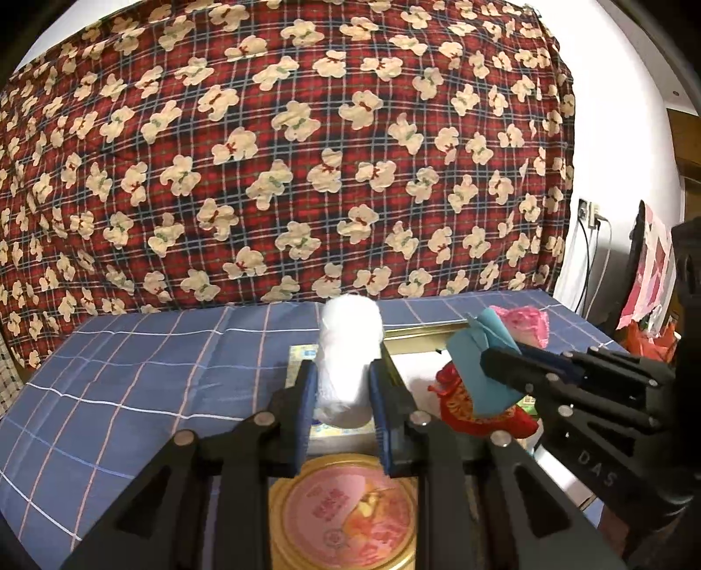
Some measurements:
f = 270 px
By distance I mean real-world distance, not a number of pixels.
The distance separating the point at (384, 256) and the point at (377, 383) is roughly 43.4 centimeters.
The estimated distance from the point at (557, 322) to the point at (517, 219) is 26.5 centimeters.
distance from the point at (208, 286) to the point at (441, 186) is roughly 48.7 centimeters
